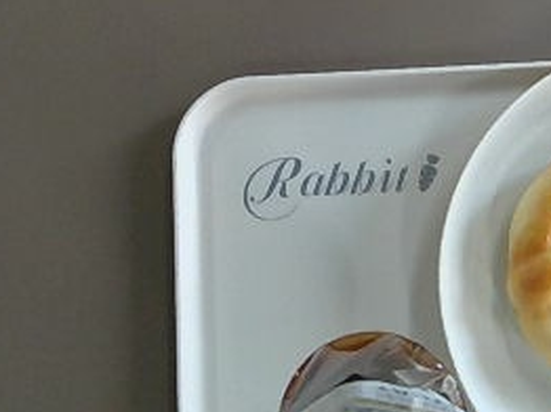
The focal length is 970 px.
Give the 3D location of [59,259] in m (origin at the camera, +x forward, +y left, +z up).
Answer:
(0.446, 0.097, -0.024)

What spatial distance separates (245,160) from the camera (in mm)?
440

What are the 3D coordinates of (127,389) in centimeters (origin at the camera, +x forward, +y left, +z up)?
(44.0, 6.5, -8.0)

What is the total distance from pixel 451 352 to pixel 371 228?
2.63 inches

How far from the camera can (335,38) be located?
1.447 ft

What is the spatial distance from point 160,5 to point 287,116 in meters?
0.080

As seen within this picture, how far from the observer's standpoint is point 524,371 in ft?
1.376

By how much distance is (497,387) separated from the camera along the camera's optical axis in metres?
0.416

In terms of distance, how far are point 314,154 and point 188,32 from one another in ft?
0.269

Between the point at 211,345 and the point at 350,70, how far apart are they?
0.451ft

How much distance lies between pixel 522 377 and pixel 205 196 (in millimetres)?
158

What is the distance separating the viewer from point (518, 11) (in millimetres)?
435

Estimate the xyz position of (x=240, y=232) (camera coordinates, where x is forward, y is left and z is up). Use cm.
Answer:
(43.8, 1.5, -1.1)

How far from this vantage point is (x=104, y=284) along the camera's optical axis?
0.444 m

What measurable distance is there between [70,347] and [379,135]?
0.167 m

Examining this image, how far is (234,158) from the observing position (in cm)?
44.0

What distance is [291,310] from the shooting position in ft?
1.425

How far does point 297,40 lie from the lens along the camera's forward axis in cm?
44.3
